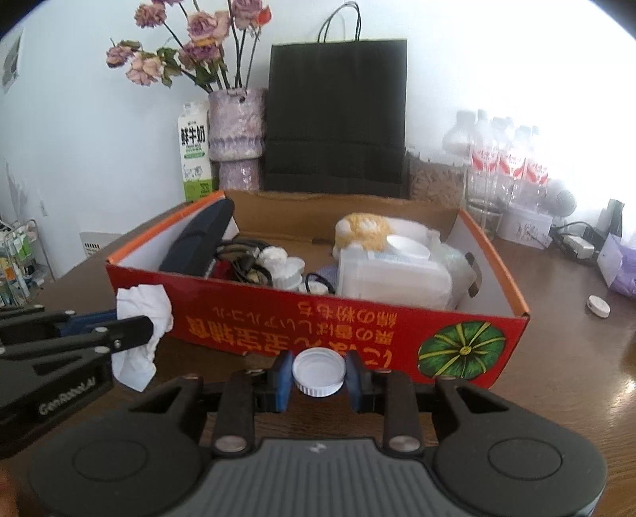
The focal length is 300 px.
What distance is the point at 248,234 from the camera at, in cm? About 42.1 cm from the camera.
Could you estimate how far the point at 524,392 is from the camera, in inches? Roughly 7.2 in.
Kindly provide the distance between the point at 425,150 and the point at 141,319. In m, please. Best guess: 0.500 m.
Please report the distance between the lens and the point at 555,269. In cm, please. It's 36.5 cm away.
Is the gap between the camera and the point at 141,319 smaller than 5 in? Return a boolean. false
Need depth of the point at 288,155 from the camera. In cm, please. Maybe 51.4 cm.
